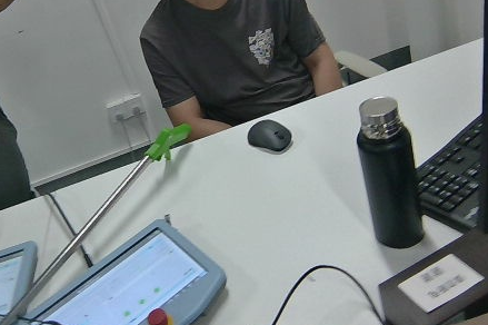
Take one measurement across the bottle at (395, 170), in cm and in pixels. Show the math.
True size ≈ 6.5 cm
Edges: (364, 176), (414, 168)
Size in pixels = √((414 - 364)² + (176 - 168)²) = 51 px
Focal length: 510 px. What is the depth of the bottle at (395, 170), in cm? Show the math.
Distance from the camera = focal length · true size / size in pixels = 510 · 6.5 / 51 = 65.0 cm
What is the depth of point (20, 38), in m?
2.28
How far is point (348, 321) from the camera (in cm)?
67.8
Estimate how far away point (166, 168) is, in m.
1.13
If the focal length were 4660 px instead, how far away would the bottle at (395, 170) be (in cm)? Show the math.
Distance from the camera = focal length · true size / size in pixels = 4660 · 6.5 / 51 = 593.9 cm
